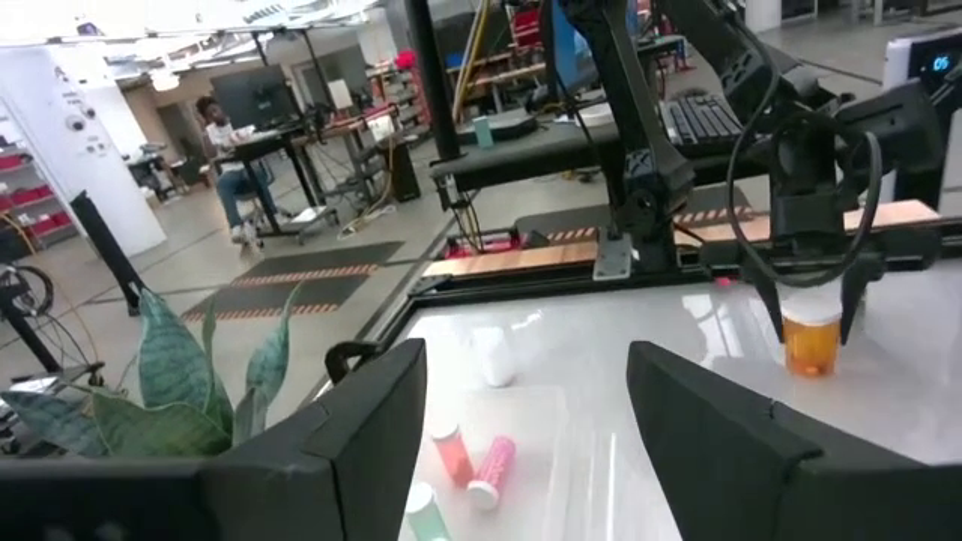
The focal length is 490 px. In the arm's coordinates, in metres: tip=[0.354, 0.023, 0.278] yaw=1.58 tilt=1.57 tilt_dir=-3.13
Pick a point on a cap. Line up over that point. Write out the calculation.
Cap: pixel (483, 493)
Spot straight below the gripper: below the image
Offset right in the image ~ -0.066 m
Offset up in the image ~ 0.212 m
Image right, in the arm's axes = (cos(yaw), sin(yaw)) = (cos(1.58), sin(1.58)) = (-0.009, 1.000)
Image up, in the arm's axes = (-sin(yaw), cos(yaw)) = (-1.000, -0.009)
Move = offset right * image right + offset up * image up = -0.066 * (-0.009, 1.000) + 0.212 * (-1.000, -0.009) = (-0.211, -0.068) m
Target = tip + move = (0.354, 0.023) + (-0.211, -0.068) = (0.143, -0.045) m
Length of the move = sqrt((-0.211)**2 + (-0.068)**2) = 0.222 m
Lined up to begin with (within 0.02 m)? 0.222 >= 0.02, so no
